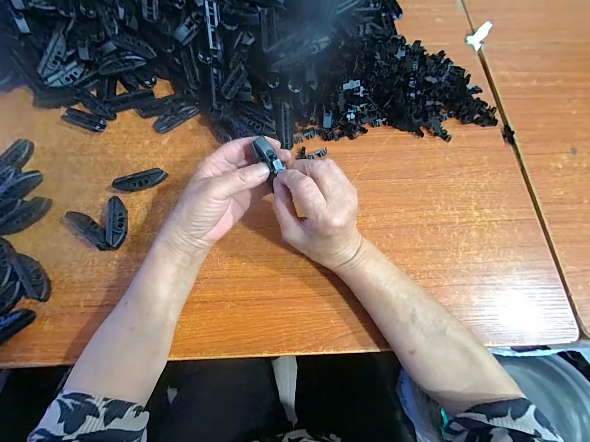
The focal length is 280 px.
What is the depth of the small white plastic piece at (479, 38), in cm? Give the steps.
Edge pixels: (489, 21), (471, 45)
Real size ≈ 5.6 cm
Size in the image = √((489 − 471)² + (45 − 21)²) = 30 px
Depth = focal length × real size / size in the image = 280 × 5.6 / 30 = 52.3 cm
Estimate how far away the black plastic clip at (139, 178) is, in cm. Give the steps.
Edge pixels: (112, 188), (168, 173)
Real size ≈ 8.0 cm
Size in the image = √((168 − 112)² + (188 − 173)²) = 58 px
Depth = focal length × real size / size in the image = 280 × 8.0 / 58 = 38.6 cm
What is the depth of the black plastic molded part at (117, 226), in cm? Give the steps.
Edge pixels: (116, 195), (115, 249)
Real size ≈ 7.1 cm
Size in the image = √((116 − 115)² + (249 − 195)²) = 54 px
Depth = focal length × real size / size in the image = 280 × 7.1 / 54 = 36.8 cm
